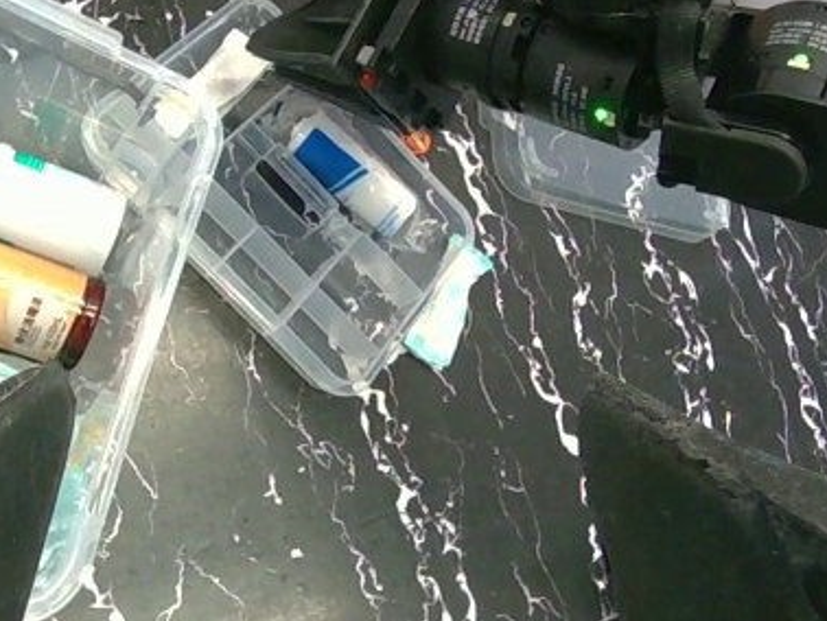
Q1. Annotating this image, I draw a line starting at the gripper and ending at the white bottle at (3,193). Does it head left or right?
A1. left

Q2. If the orange-capped brown bottle at (7,298) slid sideways at a constant speed, which way, right or left, would get it out of the photo sooner?
A2. left

Q3. Suppose the white bottle at (3,193) were carried across to the other side of the gripper. Would the gripper then be to the right of it, as the camera sees it?
A3. no

Q4. Does the left half of the photo contain more or less of the orange-capped brown bottle at (7,298) than the right half?
A4. more

